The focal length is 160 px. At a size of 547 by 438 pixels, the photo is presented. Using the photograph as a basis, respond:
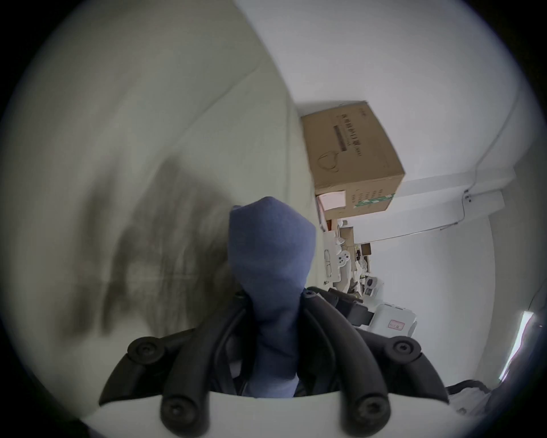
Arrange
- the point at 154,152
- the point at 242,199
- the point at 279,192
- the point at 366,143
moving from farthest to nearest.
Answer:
the point at 366,143 → the point at 279,192 → the point at 242,199 → the point at 154,152

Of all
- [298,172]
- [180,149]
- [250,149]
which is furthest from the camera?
[298,172]

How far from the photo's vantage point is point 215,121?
0.140 meters

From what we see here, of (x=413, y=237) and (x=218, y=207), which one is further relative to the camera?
(x=413, y=237)

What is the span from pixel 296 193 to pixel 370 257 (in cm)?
307.5

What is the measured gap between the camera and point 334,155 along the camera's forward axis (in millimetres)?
799

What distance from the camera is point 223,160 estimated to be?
0.150 m

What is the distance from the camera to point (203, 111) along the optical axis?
0.122m

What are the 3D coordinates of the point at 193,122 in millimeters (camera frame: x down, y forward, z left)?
(-83, 111, 69)

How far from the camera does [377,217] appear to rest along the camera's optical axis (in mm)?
2684

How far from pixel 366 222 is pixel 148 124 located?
3253mm

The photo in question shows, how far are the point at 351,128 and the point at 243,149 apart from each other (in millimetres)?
913

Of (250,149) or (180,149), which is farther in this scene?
(250,149)

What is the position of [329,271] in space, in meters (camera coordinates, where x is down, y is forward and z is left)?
(0.259, 0.767, -0.281)

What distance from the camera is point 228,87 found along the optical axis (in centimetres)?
16.3

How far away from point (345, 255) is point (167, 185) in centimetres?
96.2

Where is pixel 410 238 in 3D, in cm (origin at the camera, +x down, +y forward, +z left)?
(37.2, 247.8, -272.7)

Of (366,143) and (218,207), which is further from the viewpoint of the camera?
(366,143)

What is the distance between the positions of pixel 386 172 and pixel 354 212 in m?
0.455

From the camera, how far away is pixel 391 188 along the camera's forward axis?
75.2 centimetres

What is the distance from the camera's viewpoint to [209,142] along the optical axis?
0.430ft

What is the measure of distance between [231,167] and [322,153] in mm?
805

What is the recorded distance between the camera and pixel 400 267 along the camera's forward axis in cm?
242.7
